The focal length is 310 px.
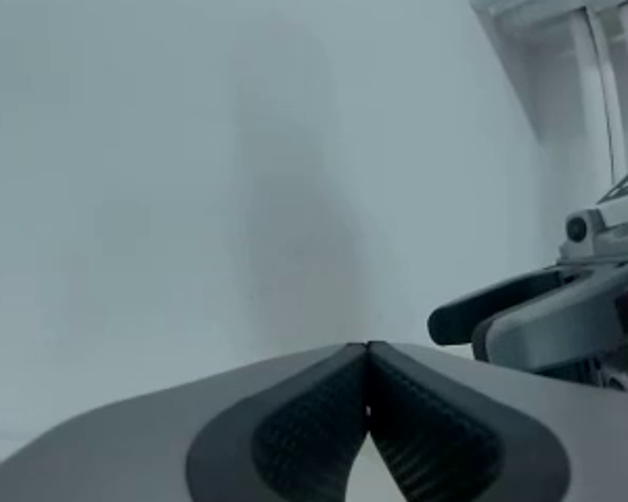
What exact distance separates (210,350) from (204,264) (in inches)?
5.54

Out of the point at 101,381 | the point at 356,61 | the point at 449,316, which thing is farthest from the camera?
the point at 356,61

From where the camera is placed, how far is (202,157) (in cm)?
49.0

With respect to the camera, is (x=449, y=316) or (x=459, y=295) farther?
(x=459, y=295)

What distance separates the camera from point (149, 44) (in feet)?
1.39

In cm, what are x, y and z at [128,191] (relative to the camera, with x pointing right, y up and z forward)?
(-27.6, 8.0, 44.3)

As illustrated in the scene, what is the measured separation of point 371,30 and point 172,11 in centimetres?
44.9

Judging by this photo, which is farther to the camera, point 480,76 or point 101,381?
point 480,76

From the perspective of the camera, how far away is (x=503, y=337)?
123 millimetres

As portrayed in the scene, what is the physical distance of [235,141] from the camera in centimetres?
51.3

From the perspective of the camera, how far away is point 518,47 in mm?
978

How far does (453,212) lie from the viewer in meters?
0.80

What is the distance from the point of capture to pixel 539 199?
3.518 feet

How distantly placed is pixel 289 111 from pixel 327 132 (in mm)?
88

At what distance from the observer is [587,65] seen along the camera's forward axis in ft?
2.37

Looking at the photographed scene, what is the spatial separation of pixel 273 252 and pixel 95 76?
1.316ft

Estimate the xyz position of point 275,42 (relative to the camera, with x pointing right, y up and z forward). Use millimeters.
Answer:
(-86, 391, 525)

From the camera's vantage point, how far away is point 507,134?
36.85 inches

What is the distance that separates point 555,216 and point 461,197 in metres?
0.62

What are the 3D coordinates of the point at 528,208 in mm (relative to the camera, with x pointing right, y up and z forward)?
(815, 145, 1025)

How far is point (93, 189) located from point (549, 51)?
5.434 ft

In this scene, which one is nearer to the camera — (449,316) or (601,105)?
(449,316)

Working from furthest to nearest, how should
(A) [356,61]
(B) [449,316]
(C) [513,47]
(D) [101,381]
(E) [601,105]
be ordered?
1. (C) [513,47]
2. (E) [601,105]
3. (A) [356,61]
4. (D) [101,381]
5. (B) [449,316]
